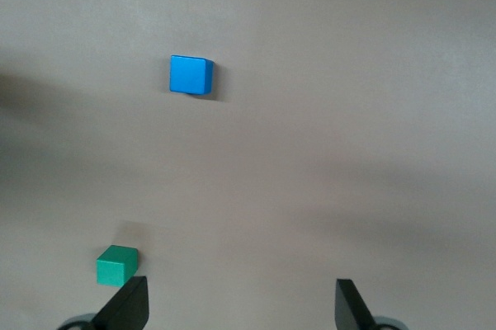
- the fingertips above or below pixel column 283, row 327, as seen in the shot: above
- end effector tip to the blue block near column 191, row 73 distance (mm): 348
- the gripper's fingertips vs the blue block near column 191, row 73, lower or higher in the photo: lower
